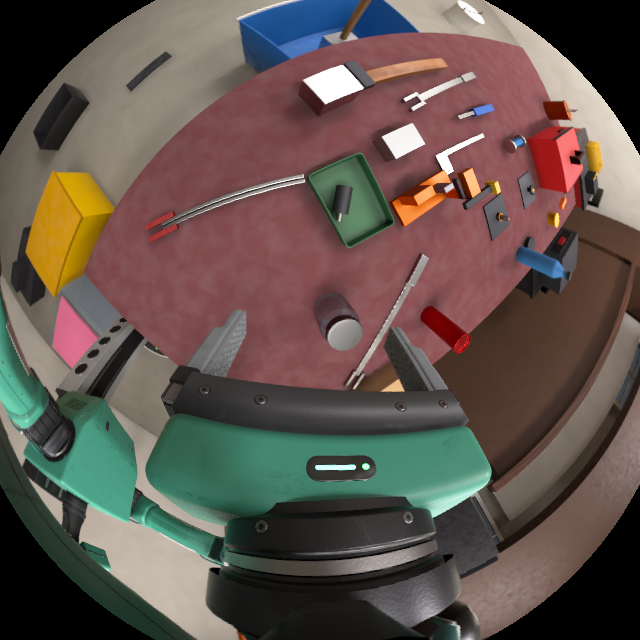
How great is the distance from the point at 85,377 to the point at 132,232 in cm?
55.7

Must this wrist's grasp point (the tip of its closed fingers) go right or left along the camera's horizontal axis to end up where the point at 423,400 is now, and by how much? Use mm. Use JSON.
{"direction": "right", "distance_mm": 43}

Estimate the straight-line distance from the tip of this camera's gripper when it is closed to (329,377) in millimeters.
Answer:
532

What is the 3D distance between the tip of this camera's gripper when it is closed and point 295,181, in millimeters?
367

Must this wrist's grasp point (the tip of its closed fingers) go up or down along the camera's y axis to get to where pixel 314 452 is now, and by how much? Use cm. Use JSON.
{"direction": "down", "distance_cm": 2.9}

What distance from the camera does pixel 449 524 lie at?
2.503ft

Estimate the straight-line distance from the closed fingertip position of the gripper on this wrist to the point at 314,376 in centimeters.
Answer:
51.5

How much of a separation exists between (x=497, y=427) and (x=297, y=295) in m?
1.714

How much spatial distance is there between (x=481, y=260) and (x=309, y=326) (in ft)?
2.018

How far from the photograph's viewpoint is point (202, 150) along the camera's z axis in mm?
307

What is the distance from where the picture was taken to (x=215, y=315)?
1.620 ft

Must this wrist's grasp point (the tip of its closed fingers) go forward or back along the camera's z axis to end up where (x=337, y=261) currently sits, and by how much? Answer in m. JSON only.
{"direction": "forward", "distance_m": 0.328}

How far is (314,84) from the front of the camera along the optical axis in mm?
233

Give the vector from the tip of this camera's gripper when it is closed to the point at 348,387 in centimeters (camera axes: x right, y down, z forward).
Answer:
(9.8, 22.2, 54.4)

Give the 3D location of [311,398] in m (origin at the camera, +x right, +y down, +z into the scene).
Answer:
(-0.003, 0.027, 0.072)

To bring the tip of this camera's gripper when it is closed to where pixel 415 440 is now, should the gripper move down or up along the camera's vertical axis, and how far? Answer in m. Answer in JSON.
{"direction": "down", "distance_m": 0.031}

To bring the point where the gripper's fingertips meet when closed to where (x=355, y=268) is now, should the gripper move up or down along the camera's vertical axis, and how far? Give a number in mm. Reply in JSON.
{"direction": "up", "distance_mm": 132}

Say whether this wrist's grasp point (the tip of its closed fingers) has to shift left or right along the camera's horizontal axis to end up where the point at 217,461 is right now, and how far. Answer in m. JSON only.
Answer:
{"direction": "left", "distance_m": 0.025}

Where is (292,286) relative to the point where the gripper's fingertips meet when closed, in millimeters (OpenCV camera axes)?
(-63, -86, 336)

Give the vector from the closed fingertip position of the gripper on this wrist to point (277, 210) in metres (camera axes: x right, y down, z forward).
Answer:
(-0.088, -0.238, 0.246)
